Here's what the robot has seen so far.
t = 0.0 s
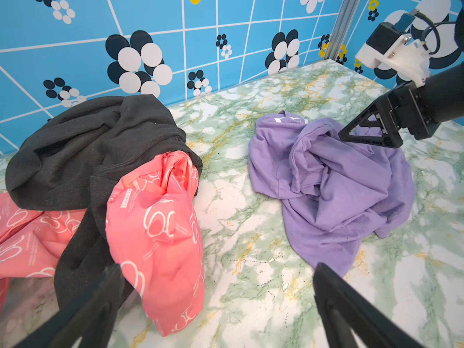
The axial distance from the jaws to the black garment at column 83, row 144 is 232 mm.
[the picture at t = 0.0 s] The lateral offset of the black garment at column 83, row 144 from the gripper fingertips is 210 mm to the left.
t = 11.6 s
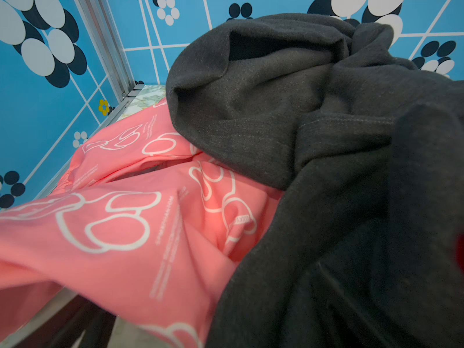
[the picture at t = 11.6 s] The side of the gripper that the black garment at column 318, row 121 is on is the right.
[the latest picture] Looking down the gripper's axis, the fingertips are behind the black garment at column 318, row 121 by 64 mm.
